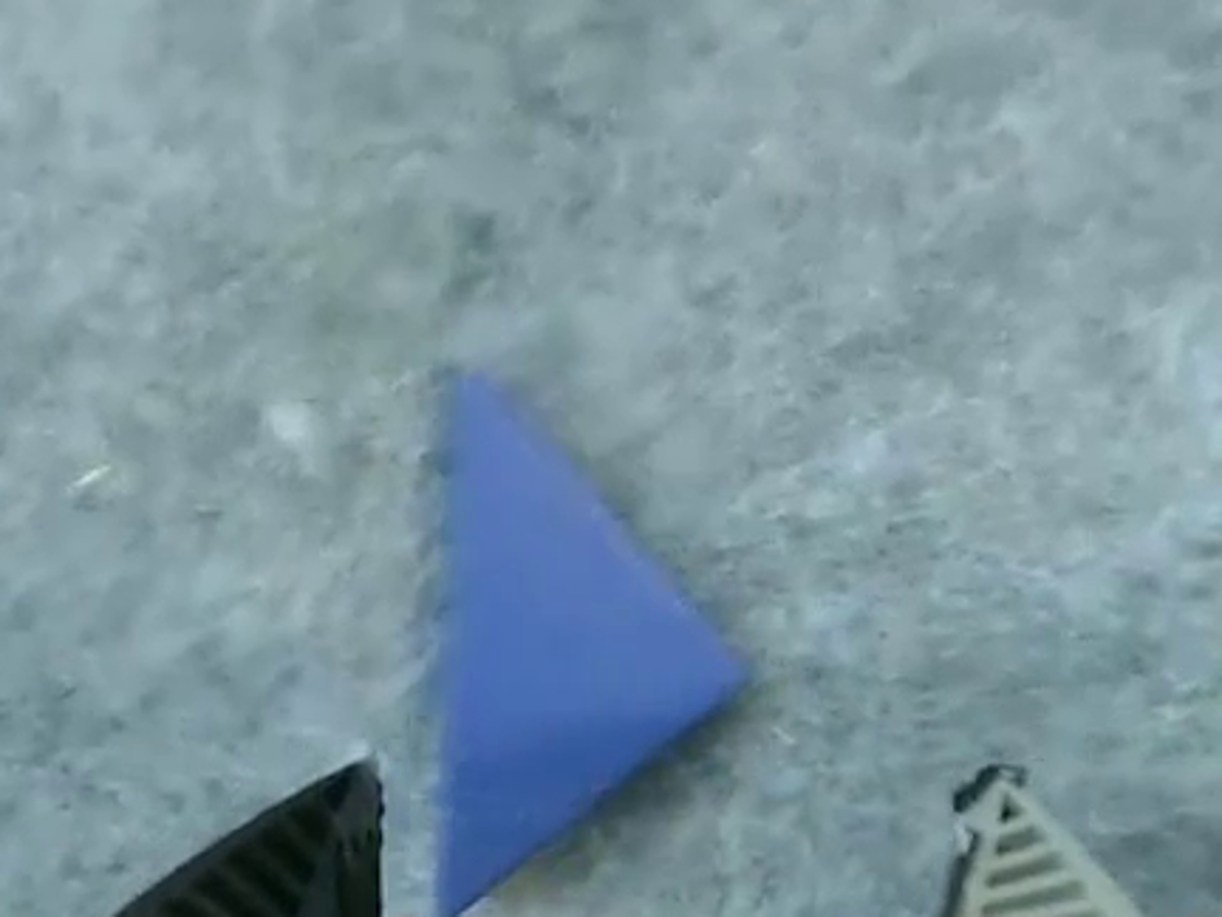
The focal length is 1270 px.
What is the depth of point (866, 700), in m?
0.145
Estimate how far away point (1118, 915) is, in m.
0.097
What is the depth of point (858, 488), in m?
0.136
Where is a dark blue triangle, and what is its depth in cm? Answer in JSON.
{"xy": [555, 649], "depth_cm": 14.2}
